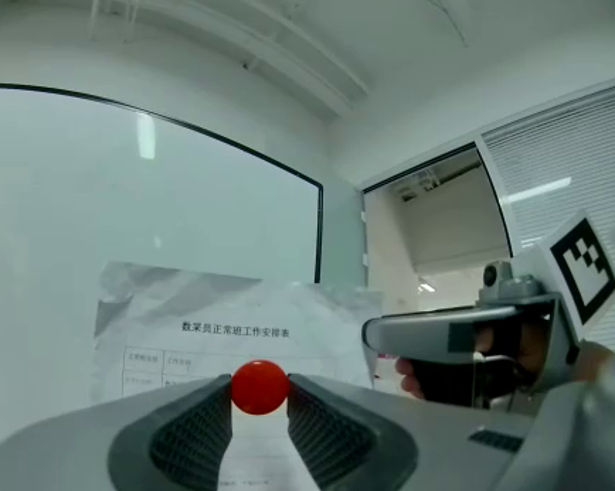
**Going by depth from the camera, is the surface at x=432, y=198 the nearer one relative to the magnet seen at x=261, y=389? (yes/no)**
no

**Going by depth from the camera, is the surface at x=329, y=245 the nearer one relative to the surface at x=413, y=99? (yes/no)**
yes

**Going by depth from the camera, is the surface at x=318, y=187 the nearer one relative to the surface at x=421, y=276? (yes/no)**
yes

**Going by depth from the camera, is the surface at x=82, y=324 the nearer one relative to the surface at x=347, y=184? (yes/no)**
yes

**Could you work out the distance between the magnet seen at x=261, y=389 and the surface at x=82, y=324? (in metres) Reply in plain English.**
The vector from the magnet seen at x=261, y=389 to the surface at x=82, y=324 has a length of 0.38 m.

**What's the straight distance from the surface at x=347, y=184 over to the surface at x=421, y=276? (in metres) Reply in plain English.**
Going straight from the surface at x=347, y=184 to the surface at x=421, y=276 covers 2.10 m.

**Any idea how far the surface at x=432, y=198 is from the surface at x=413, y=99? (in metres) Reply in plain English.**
The Euclidean distance from the surface at x=432, y=198 to the surface at x=413, y=99 measures 1.91 m.

